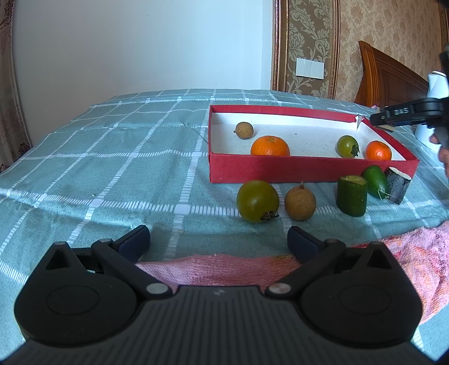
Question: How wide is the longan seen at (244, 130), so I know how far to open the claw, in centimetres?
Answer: 2.8 cm

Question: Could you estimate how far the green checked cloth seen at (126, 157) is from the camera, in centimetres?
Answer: 26.4 cm

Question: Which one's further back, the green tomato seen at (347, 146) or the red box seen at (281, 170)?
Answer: the green tomato

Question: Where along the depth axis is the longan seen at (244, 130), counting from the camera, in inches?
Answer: 11.5 in

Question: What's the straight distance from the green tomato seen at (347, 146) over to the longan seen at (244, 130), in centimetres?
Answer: 15.2 cm

